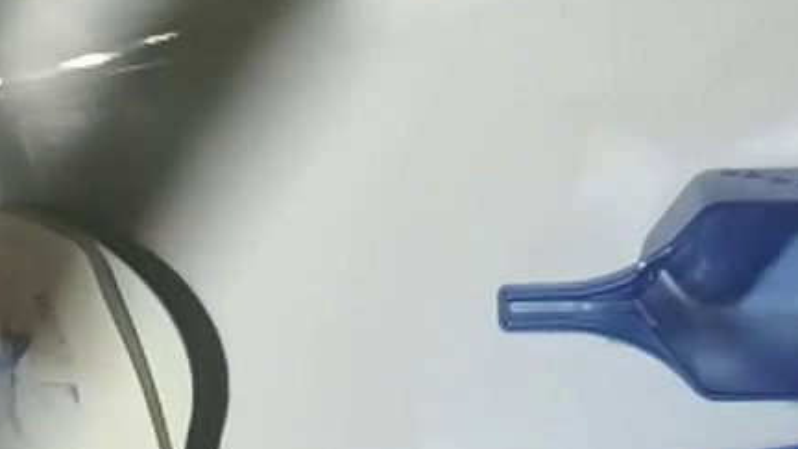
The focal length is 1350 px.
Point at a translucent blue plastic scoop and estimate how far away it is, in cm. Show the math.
Position in the image: (763, 294)
Edges: (715, 170), (715, 398)
Size in the image = 398 − 170 = 228 px
Real size ≈ 7.7 cm
Depth = focal length × real size / size in the image = 1350 × 7.7 / 228 = 45.6 cm
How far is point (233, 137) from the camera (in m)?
0.49
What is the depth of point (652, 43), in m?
0.46
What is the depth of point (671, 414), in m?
0.51
